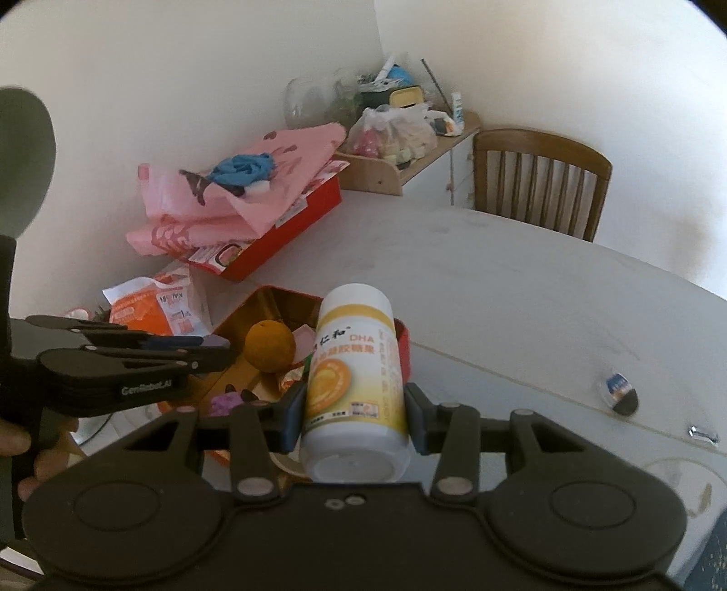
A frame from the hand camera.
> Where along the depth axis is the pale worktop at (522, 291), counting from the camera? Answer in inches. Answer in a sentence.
It's roughly 15 inches from the lens.
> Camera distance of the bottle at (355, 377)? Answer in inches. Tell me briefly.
About 5 inches.
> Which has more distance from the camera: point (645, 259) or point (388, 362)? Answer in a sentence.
Point (645, 259) is the farther one.
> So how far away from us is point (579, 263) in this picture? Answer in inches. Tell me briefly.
Around 16 inches.
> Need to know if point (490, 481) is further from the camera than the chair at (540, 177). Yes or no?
No.
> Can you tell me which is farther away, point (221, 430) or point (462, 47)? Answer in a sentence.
It's point (462, 47).
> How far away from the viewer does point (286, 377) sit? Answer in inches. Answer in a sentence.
It's roughly 12 inches from the lens.
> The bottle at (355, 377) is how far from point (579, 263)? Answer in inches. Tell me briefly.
About 17 inches, straight-line.
